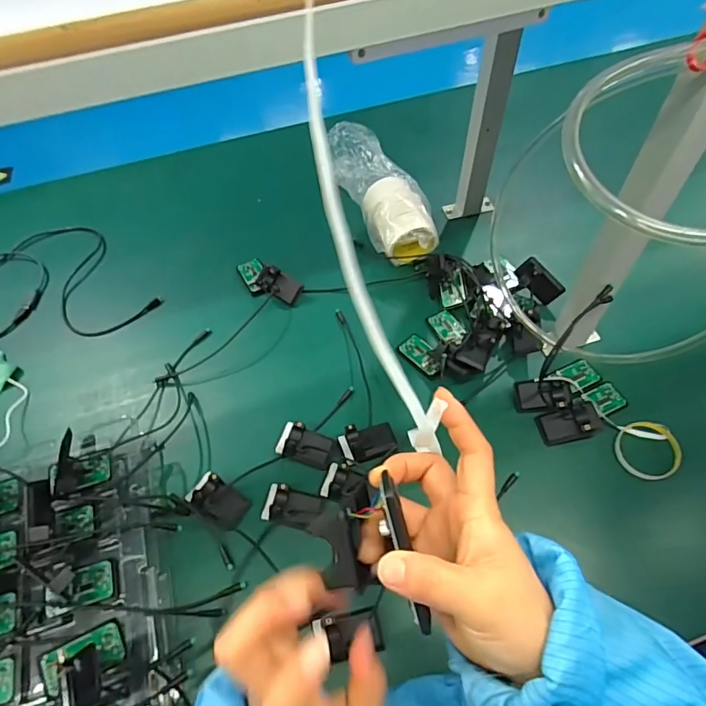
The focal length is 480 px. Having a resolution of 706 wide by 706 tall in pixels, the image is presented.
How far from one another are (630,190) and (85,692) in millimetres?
789

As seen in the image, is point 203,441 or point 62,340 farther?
point 62,340

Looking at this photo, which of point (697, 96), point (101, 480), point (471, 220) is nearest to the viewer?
point (697, 96)

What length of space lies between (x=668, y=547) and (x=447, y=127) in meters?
0.983

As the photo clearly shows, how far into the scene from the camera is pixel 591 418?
669 mm

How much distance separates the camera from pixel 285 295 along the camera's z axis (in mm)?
853

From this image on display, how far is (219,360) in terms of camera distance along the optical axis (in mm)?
792

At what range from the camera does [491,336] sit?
777 mm

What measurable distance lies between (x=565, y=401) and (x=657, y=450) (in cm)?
13.9

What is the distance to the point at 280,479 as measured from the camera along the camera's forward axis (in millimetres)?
670

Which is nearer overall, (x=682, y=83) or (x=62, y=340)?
(x=682, y=83)

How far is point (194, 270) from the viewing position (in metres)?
0.940

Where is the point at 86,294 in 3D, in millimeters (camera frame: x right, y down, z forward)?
(-507, -111, 909)

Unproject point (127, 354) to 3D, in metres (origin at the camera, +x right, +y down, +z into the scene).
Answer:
(-0.387, 0.003, 0.821)

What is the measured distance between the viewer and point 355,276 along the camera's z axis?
35.1cm

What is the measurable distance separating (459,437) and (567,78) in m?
0.692

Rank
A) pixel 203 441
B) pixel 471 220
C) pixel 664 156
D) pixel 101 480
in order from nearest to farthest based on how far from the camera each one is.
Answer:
pixel 664 156 → pixel 101 480 → pixel 203 441 → pixel 471 220

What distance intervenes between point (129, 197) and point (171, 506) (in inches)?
27.42

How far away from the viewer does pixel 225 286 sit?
903mm

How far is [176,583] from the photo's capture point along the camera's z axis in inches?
24.11

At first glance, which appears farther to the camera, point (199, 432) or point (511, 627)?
point (199, 432)

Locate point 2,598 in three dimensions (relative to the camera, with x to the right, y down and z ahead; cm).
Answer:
(-40.5, 28.3, 55.3)

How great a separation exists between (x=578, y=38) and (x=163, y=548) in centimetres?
90.6
